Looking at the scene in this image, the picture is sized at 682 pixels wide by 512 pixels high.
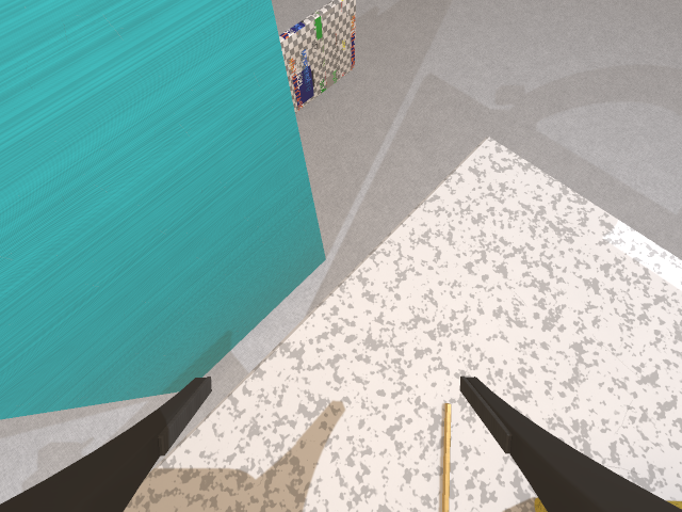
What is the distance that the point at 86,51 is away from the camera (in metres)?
0.25

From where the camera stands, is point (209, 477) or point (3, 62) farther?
point (3, 62)

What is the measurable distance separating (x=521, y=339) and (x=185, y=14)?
15.94 inches

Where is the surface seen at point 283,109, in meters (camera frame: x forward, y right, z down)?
(0.462, -0.090, -0.232)

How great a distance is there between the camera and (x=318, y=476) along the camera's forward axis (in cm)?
16.3

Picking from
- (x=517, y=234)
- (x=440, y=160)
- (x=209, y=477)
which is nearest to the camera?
(x=209, y=477)

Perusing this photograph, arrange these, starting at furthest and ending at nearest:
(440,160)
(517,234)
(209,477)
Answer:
1. (440,160)
2. (517,234)
3. (209,477)

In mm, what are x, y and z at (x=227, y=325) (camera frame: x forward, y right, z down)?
(874, -339, 209)

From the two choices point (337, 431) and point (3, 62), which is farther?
point (3, 62)

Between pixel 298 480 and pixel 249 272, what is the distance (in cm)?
62.9

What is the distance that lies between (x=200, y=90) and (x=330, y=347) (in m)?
0.34

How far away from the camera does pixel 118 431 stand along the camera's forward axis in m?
0.96

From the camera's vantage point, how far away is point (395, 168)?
4.265ft

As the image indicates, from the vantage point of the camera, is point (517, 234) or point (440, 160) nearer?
point (517, 234)

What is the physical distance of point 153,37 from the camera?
279mm

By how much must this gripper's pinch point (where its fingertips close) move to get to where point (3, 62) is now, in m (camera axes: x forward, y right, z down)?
(0.108, -0.254, -0.196)

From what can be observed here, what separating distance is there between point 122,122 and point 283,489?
0.36m

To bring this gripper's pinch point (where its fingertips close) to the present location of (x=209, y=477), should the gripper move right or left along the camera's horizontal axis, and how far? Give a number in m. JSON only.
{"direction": "left", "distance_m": 0.072}

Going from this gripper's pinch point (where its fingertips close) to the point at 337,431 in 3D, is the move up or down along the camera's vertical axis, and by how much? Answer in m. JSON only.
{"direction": "down", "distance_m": 0.052}

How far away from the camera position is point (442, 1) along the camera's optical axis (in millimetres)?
1698

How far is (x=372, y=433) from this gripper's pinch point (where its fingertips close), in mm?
79

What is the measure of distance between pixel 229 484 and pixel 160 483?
0.128 feet

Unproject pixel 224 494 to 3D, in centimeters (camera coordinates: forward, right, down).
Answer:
(16.1, -6.4, 13.1)

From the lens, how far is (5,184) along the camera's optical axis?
0.887 feet

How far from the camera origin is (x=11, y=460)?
94.0 cm

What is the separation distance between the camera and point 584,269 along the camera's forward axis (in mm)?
200

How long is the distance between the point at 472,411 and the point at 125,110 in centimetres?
40.6
